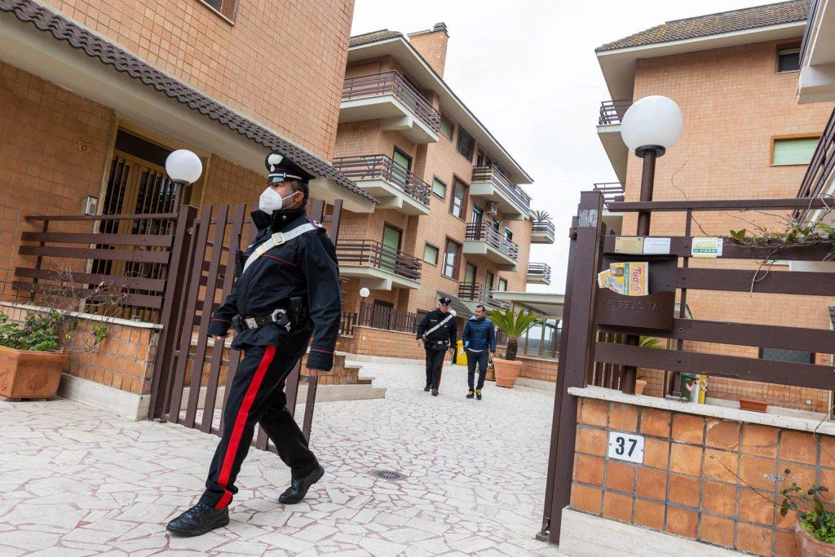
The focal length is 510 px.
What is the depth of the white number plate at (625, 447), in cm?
288.1
